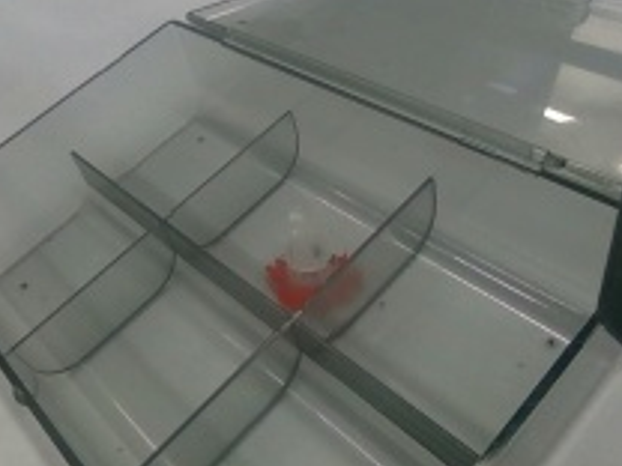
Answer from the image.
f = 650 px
### depth of the point at column 450, row 55
(Unit: cm)
26.4

### Need to know how much deeper the point at column 189, row 52 is than the point at column 13, row 458. (Unit: cm)
5.8

### In this picture, how far from the camera is the point at column 381, row 443, in cm?
17.1

### How far does the point at column 112, row 165 lie from the point of view of this shot, in cm?
25.1

### What's the depth to the point at column 462, row 309, in cm?
19.2

### How far into the scene is the point at column 554, row 458, counting from the camera, in cm?
16.3

### How far apart are the point at column 13, row 458 and the point at column 381, row 443 in real space, point to point, in cm?
10.9

